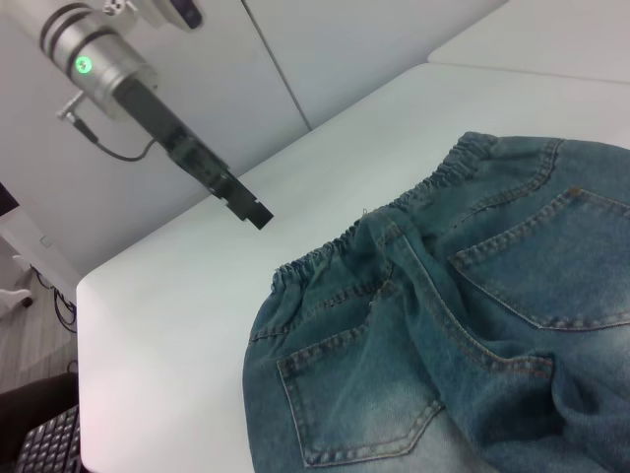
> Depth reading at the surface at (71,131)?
I'd say 75.5 cm.
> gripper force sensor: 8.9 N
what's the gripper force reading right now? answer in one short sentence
the gripper force is reading 8.9 N.
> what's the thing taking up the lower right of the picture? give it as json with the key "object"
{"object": "denim garment"}
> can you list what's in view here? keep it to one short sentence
there's a piece of denim clothing with back pockets on a pale table, a robot arm with a dark gripper, part of a keyboard and some cables.
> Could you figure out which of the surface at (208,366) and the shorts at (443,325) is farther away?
The surface at (208,366) is deeper.
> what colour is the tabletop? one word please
white
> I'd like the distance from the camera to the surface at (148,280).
Approximately 71.9 cm.
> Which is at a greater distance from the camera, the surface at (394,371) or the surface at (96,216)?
Probably the surface at (96,216).
